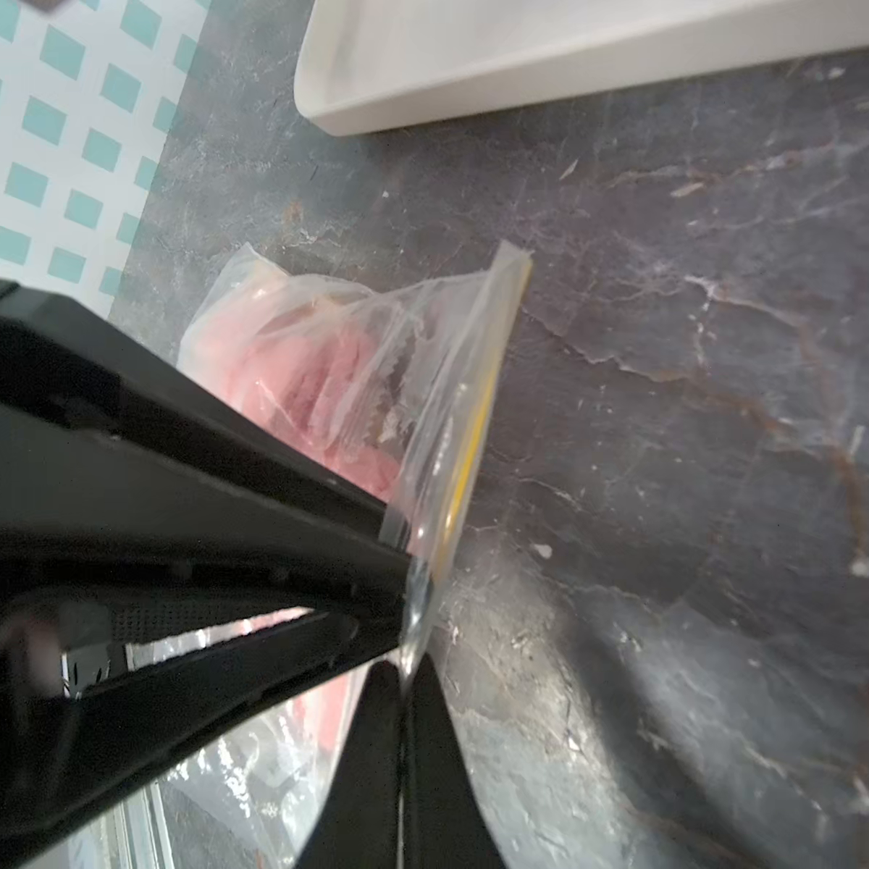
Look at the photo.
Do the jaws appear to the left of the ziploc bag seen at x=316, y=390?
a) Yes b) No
b) No
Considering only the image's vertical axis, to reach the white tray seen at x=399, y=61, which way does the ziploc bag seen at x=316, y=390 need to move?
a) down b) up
b) up
